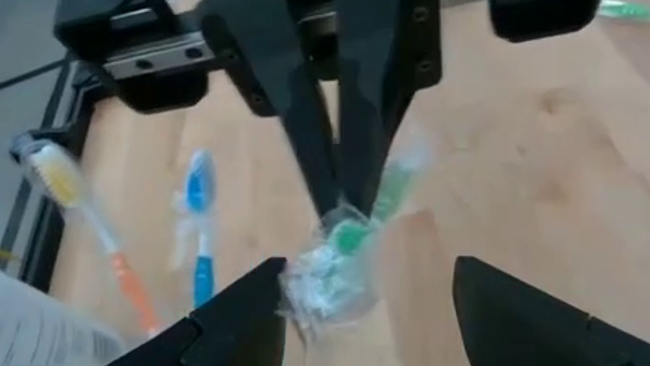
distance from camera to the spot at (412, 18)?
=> about 0.144 m
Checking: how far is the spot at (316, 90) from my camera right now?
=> about 0.145 m
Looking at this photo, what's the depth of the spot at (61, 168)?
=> about 0.231 m
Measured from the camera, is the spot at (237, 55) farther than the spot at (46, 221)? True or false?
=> false
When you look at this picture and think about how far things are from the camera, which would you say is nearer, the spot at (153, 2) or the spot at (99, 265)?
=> the spot at (153, 2)
